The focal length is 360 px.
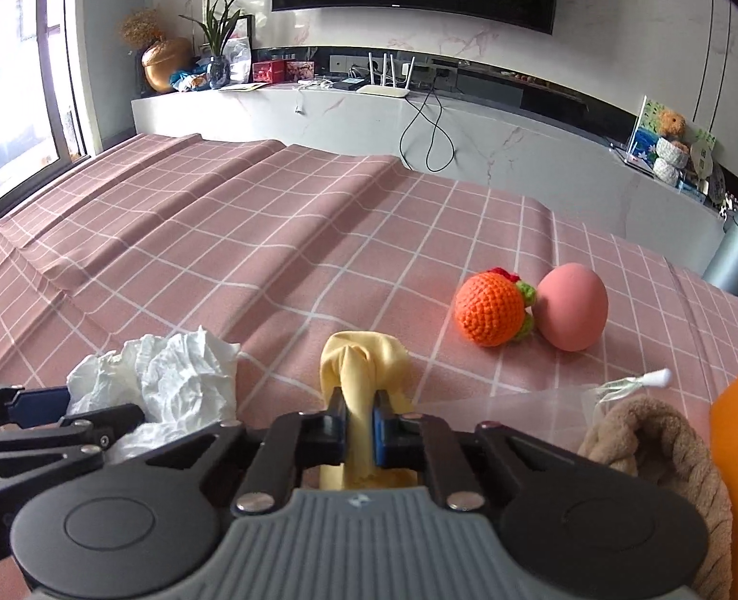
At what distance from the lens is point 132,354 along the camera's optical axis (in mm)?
156

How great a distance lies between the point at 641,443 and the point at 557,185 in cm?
128.4

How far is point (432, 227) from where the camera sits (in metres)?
0.30

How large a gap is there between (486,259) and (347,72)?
155.6cm

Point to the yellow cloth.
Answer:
(362, 369)

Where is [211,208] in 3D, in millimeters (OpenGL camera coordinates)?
(-149, 88, -312)

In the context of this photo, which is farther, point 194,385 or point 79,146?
point 79,146

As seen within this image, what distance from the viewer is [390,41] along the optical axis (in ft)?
4.18

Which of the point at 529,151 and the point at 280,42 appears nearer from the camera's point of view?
the point at 529,151

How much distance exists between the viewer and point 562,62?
1035mm

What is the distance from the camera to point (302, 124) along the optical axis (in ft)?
4.66

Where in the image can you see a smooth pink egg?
[573,306]

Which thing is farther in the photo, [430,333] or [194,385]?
[430,333]

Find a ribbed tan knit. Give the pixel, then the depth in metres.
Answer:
[655,441], 0.113 metres

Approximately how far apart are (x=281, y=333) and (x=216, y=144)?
1.306ft

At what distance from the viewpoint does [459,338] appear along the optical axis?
0.21 meters

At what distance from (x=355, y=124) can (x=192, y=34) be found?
133.7 cm

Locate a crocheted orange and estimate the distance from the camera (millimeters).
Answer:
(491,309), 188 millimeters

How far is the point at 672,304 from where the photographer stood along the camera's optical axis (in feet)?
0.83

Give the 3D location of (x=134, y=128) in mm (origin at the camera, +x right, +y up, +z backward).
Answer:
(-1639, 1224, -1909)

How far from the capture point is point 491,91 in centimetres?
125.9
